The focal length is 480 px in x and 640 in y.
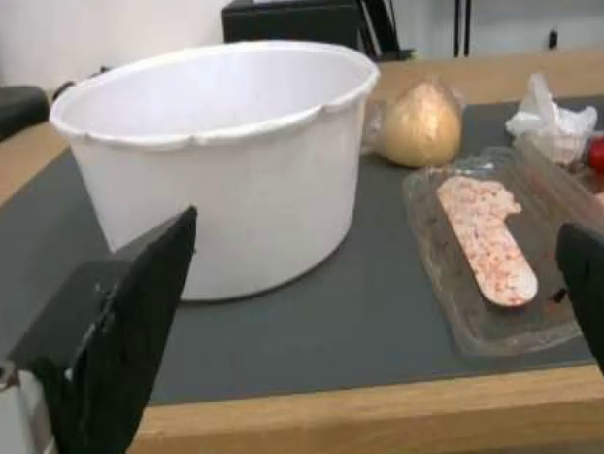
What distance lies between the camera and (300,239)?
1.064 ft

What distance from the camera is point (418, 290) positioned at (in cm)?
31.3

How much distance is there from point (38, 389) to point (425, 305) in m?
0.26

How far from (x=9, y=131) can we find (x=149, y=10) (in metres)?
0.28

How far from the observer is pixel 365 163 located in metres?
0.47

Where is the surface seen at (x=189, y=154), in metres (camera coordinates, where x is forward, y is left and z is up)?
(0.273, 0.063, 0.031)

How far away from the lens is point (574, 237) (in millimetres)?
113

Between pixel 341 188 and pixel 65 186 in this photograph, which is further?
pixel 65 186

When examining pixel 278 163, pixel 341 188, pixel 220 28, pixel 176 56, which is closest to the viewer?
pixel 278 163

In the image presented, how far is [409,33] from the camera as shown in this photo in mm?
2957

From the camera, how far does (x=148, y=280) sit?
0.338 feet

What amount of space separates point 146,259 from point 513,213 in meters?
0.32

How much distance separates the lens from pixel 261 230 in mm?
306

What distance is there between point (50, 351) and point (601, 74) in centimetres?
77.9

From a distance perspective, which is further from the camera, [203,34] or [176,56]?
[203,34]

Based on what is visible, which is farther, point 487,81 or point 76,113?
point 487,81

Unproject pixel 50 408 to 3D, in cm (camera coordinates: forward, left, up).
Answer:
(7.7, 4.0, -2.2)

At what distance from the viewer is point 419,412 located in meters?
0.24

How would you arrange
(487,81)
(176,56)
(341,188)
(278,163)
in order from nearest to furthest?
(278,163)
(341,188)
(176,56)
(487,81)

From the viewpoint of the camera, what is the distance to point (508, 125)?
508mm

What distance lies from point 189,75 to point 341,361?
27.5cm

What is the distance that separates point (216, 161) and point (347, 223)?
0.402ft

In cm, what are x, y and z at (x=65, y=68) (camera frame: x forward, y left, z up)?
(87.4, 41.9, 21.1)
